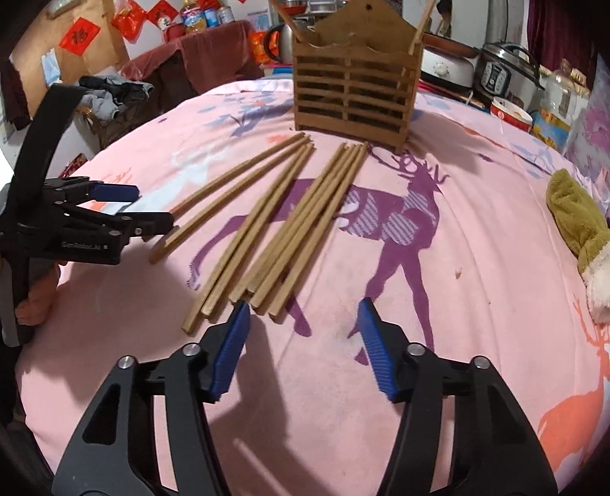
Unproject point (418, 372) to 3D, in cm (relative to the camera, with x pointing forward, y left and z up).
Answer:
(6.3, -3.8, -4.3)

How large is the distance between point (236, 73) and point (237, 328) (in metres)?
2.14

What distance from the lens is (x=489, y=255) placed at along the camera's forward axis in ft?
0.45

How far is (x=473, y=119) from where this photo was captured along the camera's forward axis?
1.068 ft

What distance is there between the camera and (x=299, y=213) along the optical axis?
0.565 ft

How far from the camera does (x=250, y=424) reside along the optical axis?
8.7 centimetres

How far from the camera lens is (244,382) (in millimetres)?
101

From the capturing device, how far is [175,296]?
13.2 centimetres

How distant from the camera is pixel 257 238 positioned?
0.16 m

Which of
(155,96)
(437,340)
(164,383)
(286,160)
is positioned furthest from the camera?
(155,96)

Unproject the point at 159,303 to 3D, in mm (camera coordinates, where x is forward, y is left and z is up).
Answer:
(128, 96, -39)

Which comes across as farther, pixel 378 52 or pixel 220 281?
pixel 378 52

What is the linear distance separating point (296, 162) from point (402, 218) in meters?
0.11

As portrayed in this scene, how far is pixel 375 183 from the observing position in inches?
7.76

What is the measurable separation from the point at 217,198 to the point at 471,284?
0.20 m

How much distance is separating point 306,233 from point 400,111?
0.578 ft

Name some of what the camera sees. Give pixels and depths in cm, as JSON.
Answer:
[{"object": "cloth", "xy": [495, 267], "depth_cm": 13.1}, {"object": "holder", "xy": [354, 99], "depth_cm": 22.1}, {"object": "draped table", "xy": [198, 61], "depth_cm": 115.0}]

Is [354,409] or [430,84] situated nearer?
[354,409]
